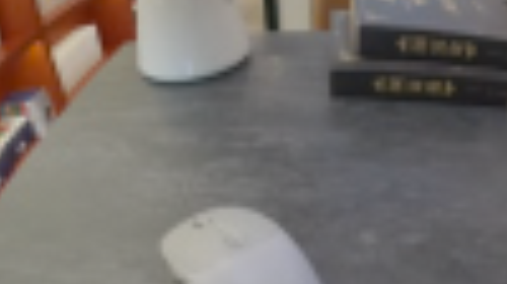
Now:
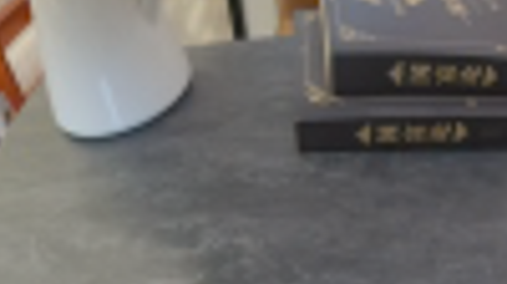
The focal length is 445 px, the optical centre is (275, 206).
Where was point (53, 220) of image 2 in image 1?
[139, 129]
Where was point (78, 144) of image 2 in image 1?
[156, 86]
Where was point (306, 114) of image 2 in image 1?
[338, 66]
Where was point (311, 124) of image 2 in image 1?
[341, 73]
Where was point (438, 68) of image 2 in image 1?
[432, 41]
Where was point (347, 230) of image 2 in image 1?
[363, 140]
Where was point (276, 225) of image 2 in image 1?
[312, 134]
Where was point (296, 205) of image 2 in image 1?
[327, 125]
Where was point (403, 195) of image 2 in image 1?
[404, 124]
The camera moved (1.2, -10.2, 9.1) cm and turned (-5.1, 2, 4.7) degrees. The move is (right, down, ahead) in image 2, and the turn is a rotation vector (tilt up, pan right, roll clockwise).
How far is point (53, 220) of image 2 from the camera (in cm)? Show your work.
Match in image 1: (139, 129)
Lens distortion: too large to triangulate
Depth by eye ≈ 28.0 cm
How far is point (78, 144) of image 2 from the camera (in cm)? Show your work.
Match in image 1: (156, 86)
Lens distortion: too large to triangulate
Depth by eye ≈ 33.4 cm
